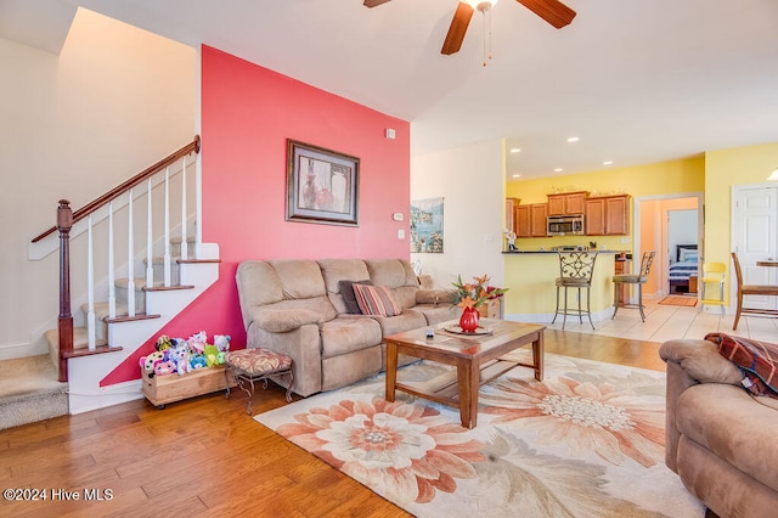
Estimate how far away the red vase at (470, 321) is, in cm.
268.0
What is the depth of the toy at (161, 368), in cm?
255.9
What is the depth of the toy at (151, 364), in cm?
258.2
